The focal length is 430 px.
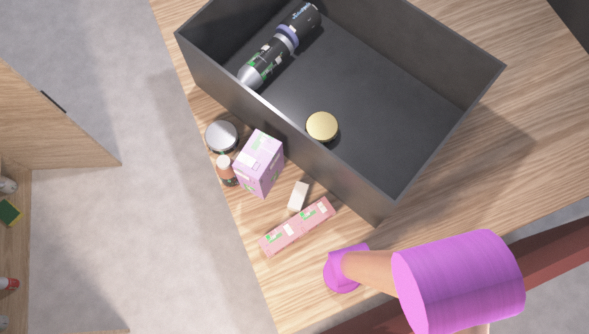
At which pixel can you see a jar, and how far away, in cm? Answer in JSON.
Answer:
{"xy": [300, 24], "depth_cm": 110.6}

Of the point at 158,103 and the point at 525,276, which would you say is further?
the point at 158,103

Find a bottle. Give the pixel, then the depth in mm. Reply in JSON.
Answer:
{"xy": [226, 172], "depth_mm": 943}

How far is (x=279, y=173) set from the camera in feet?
3.42

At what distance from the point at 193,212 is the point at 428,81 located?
120.6 cm

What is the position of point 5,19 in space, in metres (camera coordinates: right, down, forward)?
(-1.535, -0.783, 2.256)

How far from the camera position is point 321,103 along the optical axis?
111.3 cm

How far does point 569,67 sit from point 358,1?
60.5 cm

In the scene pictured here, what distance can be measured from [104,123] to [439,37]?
1.65 meters

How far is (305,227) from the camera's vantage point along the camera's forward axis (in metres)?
0.97

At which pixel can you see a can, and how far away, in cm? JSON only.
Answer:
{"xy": [221, 137], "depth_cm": 104.8}

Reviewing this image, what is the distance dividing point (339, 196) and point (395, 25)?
1.430 ft

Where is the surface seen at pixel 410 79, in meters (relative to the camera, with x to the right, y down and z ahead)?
(0.310, -0.233, 1.135)

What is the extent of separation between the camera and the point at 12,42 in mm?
2206

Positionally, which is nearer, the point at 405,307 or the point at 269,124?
the point at 405,307

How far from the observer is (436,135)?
1.08 m

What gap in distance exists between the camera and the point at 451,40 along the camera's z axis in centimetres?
94.2

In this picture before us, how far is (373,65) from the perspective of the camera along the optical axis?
1.15 metres

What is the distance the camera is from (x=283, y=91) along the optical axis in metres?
1.13

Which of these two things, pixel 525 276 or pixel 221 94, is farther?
pixel 221 94
